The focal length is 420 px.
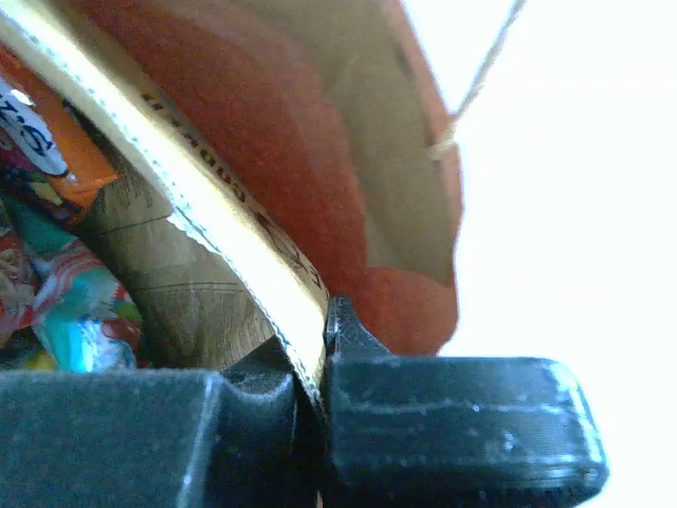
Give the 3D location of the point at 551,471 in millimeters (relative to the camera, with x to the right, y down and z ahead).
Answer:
(15, 16, 29)

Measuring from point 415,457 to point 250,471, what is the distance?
0.90 inches

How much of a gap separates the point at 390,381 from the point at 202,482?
0.053 ft

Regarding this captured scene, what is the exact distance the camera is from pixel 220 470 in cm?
3.5

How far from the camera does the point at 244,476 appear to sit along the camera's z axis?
43mm

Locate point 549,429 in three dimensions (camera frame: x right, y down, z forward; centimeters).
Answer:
(1.5, 1.3, 3.1)

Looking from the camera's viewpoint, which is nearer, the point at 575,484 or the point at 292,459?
the point at 575,484

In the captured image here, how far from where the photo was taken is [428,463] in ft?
0.10

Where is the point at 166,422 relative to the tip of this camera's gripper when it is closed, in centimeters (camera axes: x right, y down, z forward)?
(-1.1, -0.4, -11.8)

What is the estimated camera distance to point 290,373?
0.257 feet

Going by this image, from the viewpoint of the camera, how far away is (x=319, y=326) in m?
0.10

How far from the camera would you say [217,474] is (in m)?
0.03

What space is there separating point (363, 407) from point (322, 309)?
0.09m

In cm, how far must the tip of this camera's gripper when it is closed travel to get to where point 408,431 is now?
11.9

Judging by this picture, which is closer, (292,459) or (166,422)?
(166,422)

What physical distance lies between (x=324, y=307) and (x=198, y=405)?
0.303 feet

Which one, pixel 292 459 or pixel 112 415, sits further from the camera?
pixel 292 459

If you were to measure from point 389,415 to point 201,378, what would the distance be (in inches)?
0.60

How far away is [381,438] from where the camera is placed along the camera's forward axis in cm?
3.1

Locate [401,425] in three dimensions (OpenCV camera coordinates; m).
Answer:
(0.004, 0.013, 0.031)

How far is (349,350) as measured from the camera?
0.297 ft

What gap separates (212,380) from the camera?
0.03 meters

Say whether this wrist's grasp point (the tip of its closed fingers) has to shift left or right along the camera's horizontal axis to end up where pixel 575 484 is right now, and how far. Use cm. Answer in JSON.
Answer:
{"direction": "right", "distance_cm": 1.9}
